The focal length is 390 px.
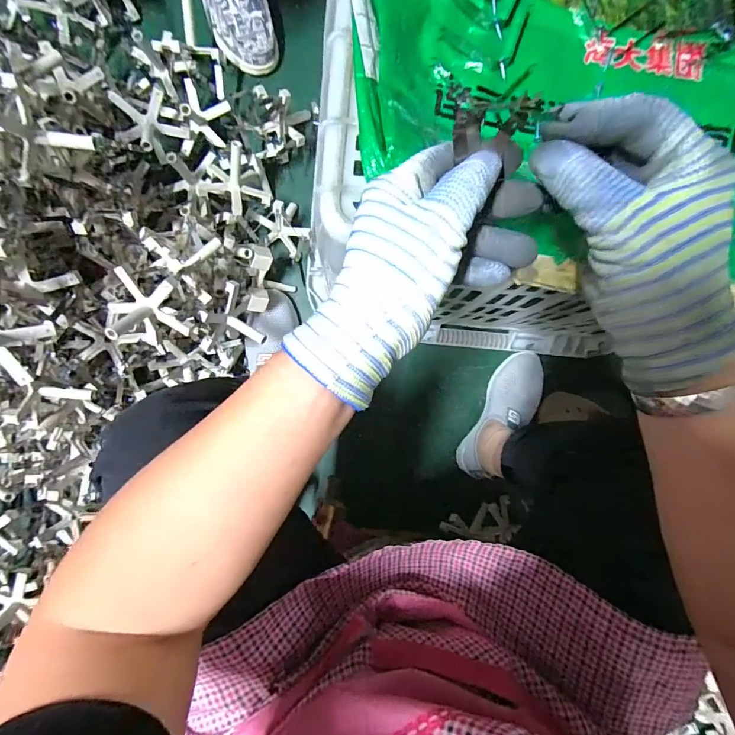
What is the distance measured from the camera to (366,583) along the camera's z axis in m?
0.366

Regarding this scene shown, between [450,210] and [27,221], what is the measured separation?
1.764 ft

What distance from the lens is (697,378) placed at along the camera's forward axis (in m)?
0.198

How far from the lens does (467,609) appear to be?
35.8cm

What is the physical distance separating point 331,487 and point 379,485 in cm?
9.6

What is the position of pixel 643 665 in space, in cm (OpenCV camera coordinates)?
(19.8, 21.4, 27.9)

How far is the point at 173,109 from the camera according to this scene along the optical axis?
2.078 ft

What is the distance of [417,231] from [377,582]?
32.9 cm

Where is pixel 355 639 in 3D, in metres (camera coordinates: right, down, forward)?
(-0.009, 0.213, 0.305)

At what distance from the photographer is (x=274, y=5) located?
0.664 metres

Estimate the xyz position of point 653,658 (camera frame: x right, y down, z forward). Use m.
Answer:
(0.203, 0.207, 0.276)

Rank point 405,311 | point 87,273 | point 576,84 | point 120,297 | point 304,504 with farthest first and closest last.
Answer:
point 304,504 > point 87,273 > point 120,297 > point 576,84 > point 405,311

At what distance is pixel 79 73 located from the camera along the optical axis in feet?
1.965

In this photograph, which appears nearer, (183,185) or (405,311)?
(405,311)

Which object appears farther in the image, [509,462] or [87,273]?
[87,273]

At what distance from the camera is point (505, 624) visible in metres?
0.343

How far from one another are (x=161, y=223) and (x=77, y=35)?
0.310 m

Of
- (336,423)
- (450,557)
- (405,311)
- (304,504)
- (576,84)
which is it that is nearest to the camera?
(405,311)

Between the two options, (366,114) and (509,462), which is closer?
(366,114)

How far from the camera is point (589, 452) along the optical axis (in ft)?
1.553

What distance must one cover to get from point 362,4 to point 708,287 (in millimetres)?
279

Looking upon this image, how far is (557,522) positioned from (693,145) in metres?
0.430

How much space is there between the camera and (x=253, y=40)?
630 millimetres
